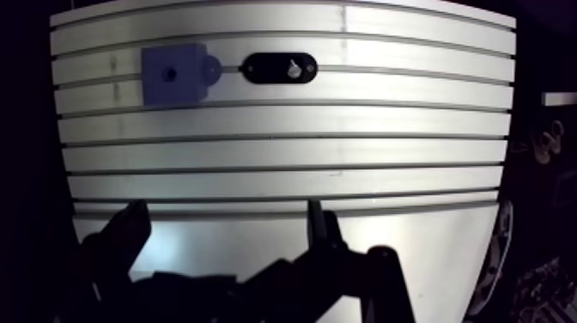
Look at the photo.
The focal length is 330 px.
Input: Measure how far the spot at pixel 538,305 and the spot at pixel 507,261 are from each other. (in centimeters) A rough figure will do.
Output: I get 47 centimeters.
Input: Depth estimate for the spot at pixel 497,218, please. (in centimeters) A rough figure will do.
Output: It's about 55 centimeters away.
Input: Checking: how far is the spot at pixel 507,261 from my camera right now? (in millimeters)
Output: I'd estimate 1793 millimeters.
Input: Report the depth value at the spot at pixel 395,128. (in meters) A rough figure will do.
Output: 0.49 meters or so.
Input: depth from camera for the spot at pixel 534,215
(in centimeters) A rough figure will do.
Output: About 170 centimeters from the camera.
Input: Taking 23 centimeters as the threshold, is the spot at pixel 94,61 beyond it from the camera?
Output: yep
